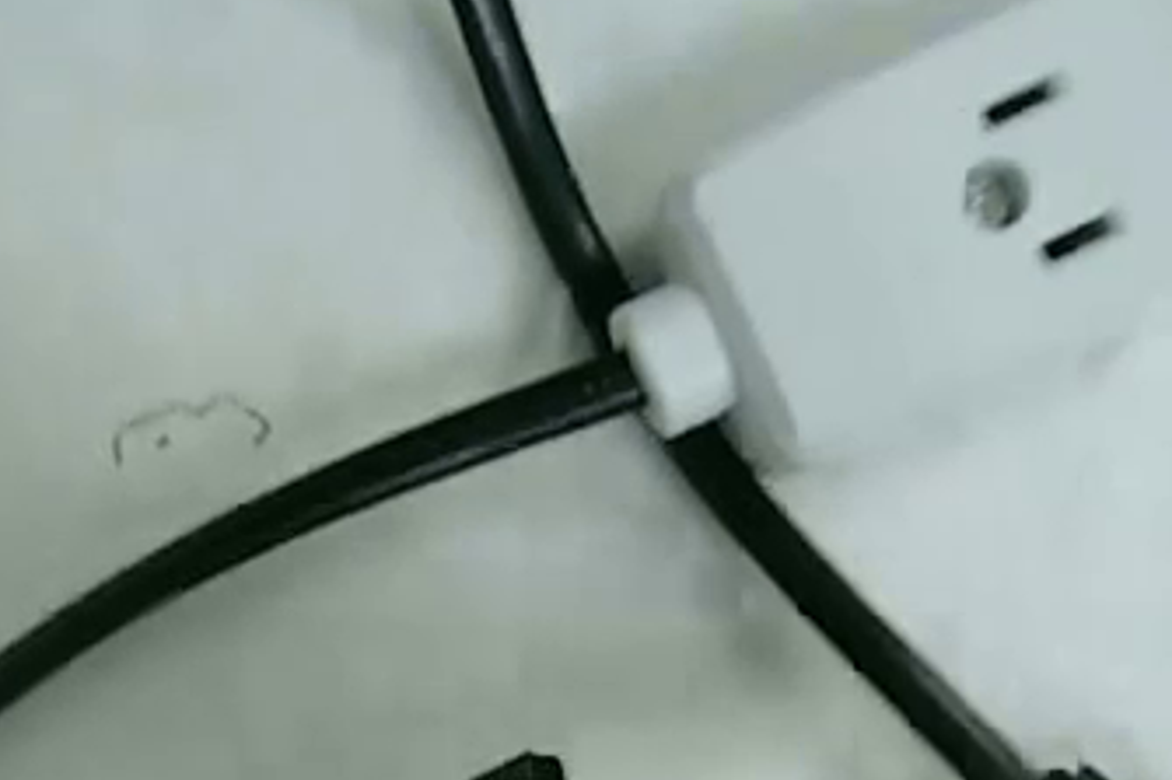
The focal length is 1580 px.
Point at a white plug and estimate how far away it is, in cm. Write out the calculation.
Location: (967, 215)
Edge pixels: (876, 76), (1021, 375)
Apparent size = √((1021 - 876)² + (375 - 76)²) = 332 px
True size ≈ 2.8 cm
Distance = focal length · true size / apparent size = 1580 · 2.8 / 332 = 13.3 cm
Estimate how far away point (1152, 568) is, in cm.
15.9
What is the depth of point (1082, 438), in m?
0.157
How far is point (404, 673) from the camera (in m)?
0.151
